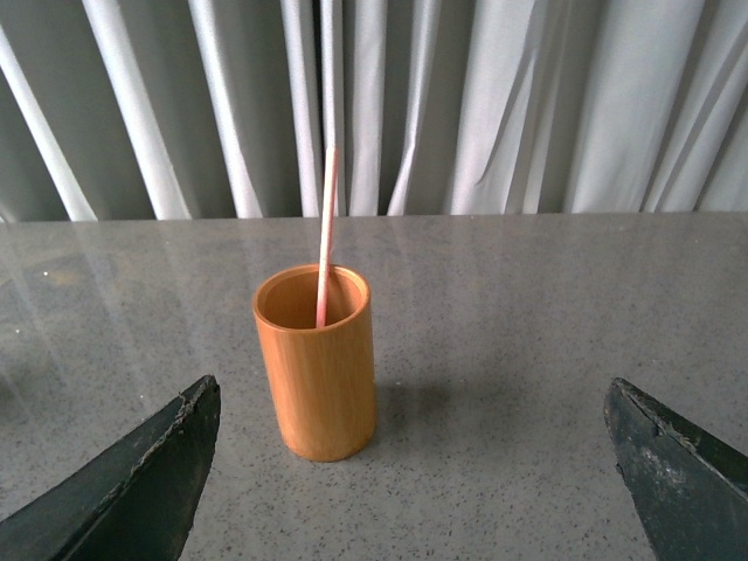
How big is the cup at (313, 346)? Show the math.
Actual size ≈ 15.0 cm
Opposite edges: (309, 264), (320, 460)
Size in the image = √((320 − 309)² + (460 − 264)²) = 196 px
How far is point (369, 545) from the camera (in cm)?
30.5
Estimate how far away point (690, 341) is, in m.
0.464
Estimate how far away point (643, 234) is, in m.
0.650
